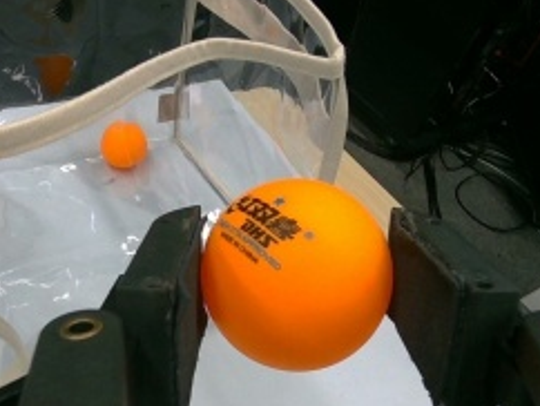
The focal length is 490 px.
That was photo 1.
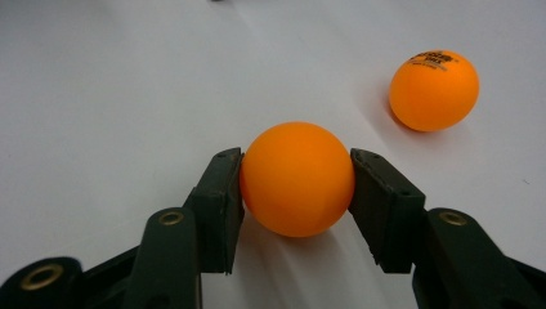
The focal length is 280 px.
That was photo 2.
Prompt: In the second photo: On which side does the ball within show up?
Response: right

